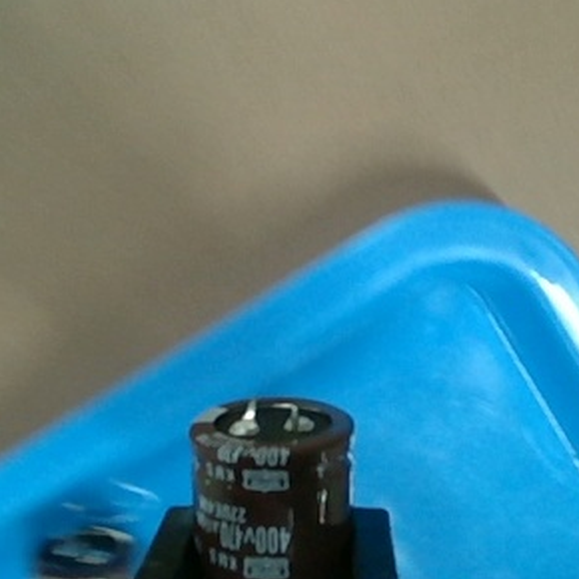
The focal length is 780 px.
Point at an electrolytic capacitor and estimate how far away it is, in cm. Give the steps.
Location: (272, 530)
Opposite edges: (194, 544), (350, 544)
Size in pixels = 350 - 194 = 156 px
Real size: about 2.8 cm
Depth = focal length * real size / size in pixels = 780 * 2.8 / 156 = 14.0 cm
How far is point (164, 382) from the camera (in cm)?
19.4
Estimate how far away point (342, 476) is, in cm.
13.9
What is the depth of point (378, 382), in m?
0.223
